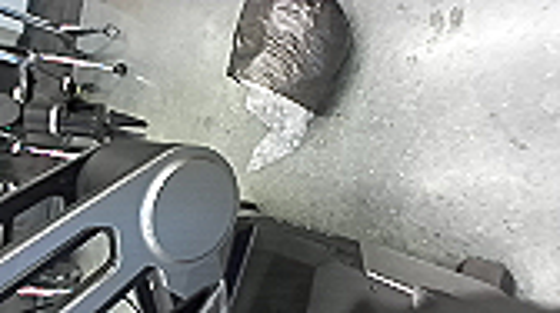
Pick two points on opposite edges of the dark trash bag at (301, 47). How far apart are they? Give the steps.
Real size ≈ 26.7 cm
Opposite edges: (241, 22), (342, 64)
Size in the image = √((342 − 241)² + (64 − 22)²) = 109 px
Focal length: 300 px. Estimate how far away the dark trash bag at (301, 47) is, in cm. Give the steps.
Depth = focal length × real size ÷ size in the image = 300 × 26.7 ÷ 109 = 73.5 cm
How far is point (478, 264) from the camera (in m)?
0.494
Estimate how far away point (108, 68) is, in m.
1.566
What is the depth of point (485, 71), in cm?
58.3
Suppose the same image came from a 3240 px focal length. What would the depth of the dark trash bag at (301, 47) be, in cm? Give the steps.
Depth = focal length × real size ÷ size in the image = 3240 × 26.7 ÷ 109 = 793.7 cm
